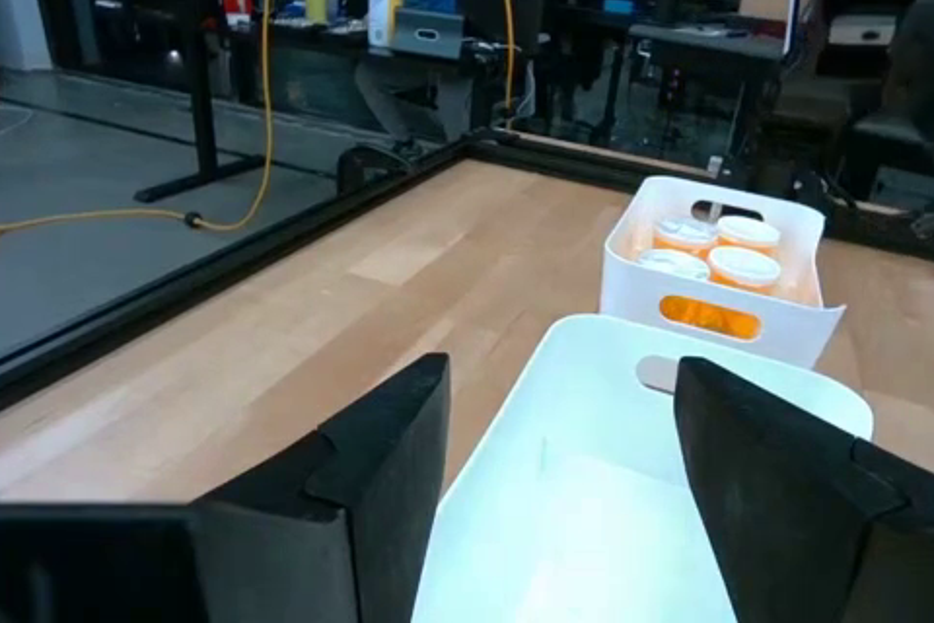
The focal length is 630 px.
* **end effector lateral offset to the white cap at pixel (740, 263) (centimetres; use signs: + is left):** -13.9
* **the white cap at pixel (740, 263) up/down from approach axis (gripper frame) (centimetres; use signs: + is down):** 7.5
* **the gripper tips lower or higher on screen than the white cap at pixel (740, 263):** lower
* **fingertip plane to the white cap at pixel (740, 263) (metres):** 0.291
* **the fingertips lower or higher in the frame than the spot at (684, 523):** higher
